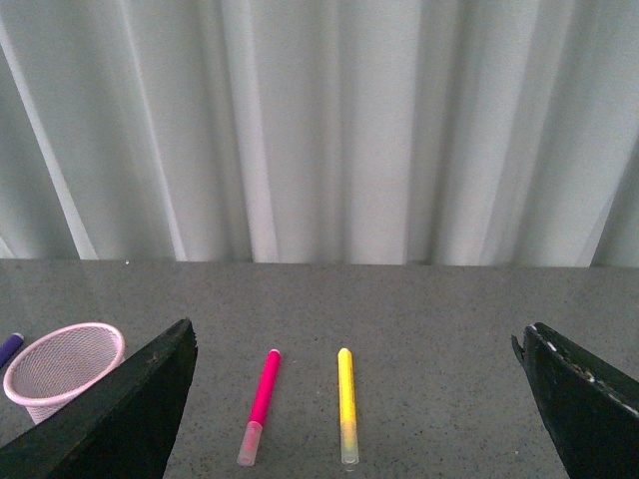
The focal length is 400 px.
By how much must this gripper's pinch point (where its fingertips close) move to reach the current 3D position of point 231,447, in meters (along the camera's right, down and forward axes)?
(-0.091, 0.168, 0.269)

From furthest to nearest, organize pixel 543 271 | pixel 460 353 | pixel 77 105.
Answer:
pixel 543 271 → pixel 77 105 → pixel 460 353

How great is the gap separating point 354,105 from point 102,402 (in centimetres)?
52.4

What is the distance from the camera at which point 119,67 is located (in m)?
0.535

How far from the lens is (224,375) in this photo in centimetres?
44.7

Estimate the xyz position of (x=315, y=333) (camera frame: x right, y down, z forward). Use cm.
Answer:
(-0.6, 11.4, 50.5)

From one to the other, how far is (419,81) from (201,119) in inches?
11.98

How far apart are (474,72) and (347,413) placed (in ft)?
1.472

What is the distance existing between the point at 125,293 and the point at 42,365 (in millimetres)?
227

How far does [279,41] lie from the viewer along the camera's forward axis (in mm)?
486

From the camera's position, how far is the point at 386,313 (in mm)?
537

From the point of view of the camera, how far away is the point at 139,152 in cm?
61.6

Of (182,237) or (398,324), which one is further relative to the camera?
(182,237)

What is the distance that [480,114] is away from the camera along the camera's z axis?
53.5 cm

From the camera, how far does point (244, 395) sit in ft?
1.387

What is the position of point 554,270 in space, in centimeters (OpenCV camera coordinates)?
(37.0, 4.2, 62.2)

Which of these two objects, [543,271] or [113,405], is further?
[543,271]

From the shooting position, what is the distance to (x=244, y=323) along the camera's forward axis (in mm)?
523

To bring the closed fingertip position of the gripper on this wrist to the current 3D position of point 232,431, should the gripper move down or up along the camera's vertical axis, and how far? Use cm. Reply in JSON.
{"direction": "down", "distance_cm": 16.0}

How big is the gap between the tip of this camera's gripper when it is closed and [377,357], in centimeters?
38.7

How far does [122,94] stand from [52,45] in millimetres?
94

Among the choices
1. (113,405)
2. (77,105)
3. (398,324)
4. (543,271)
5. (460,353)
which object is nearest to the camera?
(113,405)

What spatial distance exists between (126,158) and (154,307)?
0.247m

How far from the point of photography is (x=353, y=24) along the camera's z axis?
0.486 metres

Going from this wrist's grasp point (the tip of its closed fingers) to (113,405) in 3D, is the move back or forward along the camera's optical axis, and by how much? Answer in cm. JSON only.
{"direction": "back", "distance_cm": 3.2}

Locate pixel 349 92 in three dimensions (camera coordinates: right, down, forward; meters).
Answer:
(0.040, -0.204, 0.532)

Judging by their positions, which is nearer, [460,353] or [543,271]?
[460,353]
